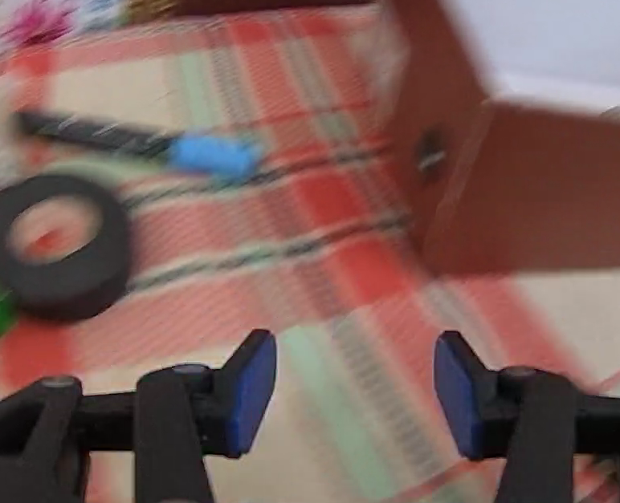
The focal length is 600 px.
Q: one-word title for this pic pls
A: Gripper
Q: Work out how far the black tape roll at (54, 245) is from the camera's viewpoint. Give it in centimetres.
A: about 23.4cm
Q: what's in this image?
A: A blurry close-up from a gripper camera showing two jaws over a plaid cloth with a black roll of tape, a dark stick-like item with a blue end, and a reddish-brown box.
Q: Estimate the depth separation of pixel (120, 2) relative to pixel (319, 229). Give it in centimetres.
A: about 10.2cm
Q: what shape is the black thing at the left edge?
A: a round ring
